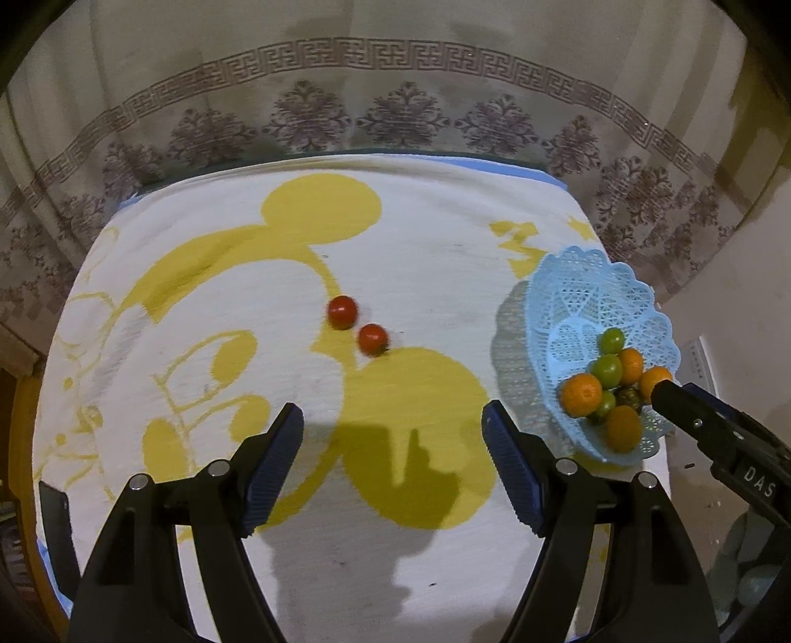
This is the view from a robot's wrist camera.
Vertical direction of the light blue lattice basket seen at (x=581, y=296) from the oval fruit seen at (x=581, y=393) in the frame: up
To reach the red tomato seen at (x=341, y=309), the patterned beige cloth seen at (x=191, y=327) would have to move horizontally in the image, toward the right.
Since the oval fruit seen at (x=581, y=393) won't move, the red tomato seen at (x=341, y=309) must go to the right in the image to meet it.
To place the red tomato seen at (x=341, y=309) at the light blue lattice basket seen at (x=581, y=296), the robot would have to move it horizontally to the right in the image.
